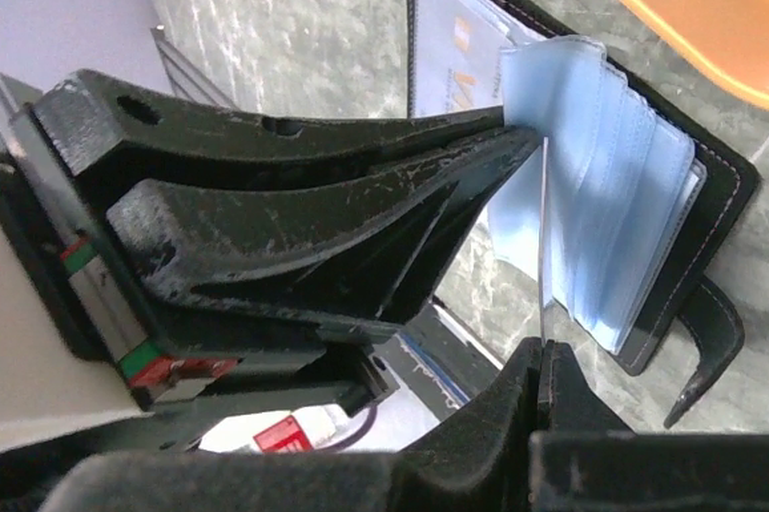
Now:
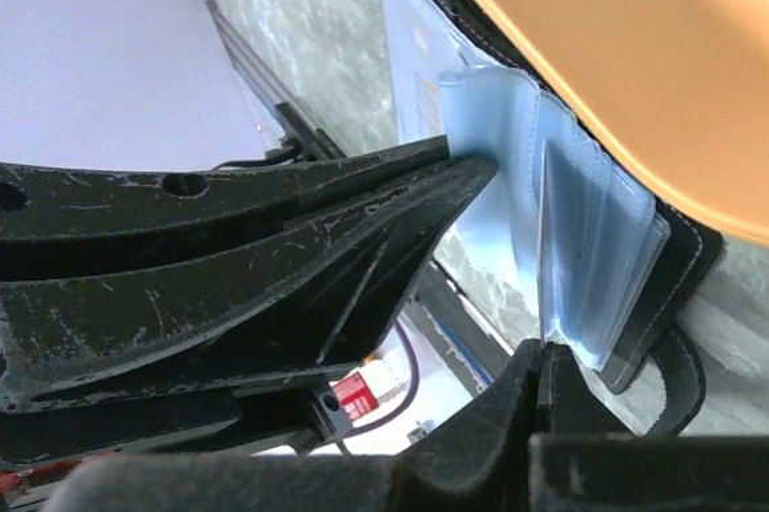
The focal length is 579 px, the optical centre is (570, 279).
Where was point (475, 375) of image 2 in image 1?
[445, 390]
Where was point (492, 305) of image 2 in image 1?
[474, 308]
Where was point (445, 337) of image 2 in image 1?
[411, 353]
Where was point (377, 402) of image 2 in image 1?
[311, 446]
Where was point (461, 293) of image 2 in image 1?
[437, 303]
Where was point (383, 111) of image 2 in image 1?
hidden
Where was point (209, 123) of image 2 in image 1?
hidden
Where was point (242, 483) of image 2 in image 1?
on the gripper
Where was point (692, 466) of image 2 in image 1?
on the gripper
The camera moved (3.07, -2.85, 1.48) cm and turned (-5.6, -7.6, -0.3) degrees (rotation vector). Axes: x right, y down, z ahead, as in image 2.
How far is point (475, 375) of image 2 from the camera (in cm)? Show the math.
Same point in image 1: (445, 390)
Lens distortion: small
Corrected for the turn = (445, 390) rotated by (5.6, 7.6, 0.3) degrees = (524, 330)
Shift in x = 524 − 475 = 49 px
Pixels from centre = 524 − 570 = -46 px
Depth = (focal length × move right − pixels from centre × move ahead) / shift = (579 × 3.07 − (-46) × 1.48) / 49 = (1777.53 − (-68.08)) / 49 = 1845.61 / 49 = 37.7 cm
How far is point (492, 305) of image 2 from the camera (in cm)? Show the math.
Same point in image 1: (474, 308)
Lens distortion: small
Corrected for the turn = (474, 308) rotated by (5.6, 7.6, 0.3) degrees = (552, 251)
Shift in x = 552 − 492 = 60 px
Pixels from centre = 552 − 570 = -18 px
Depth = (focal length × move right − pixels from centre × move ahead) / shift = (579 × 3.07 − (-18) × 1.48) / 60 = (1777.53 − (-26.64)) / 60 = 1804.17 / 60 = 30.1 cm
